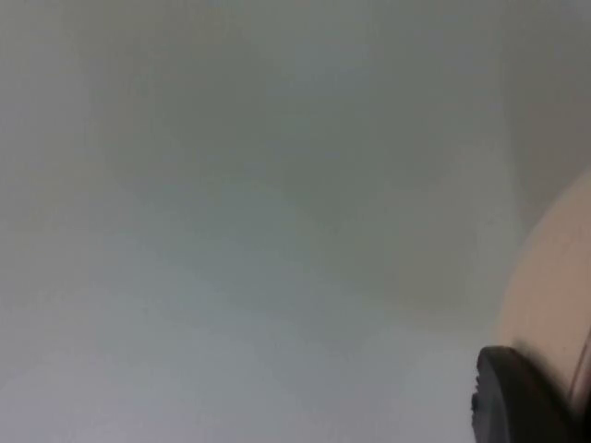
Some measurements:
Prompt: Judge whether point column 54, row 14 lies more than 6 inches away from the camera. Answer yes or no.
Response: yes

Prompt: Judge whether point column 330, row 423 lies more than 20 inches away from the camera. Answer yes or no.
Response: no

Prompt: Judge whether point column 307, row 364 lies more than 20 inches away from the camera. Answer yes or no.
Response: no

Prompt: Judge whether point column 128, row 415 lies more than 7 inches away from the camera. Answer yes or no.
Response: yes

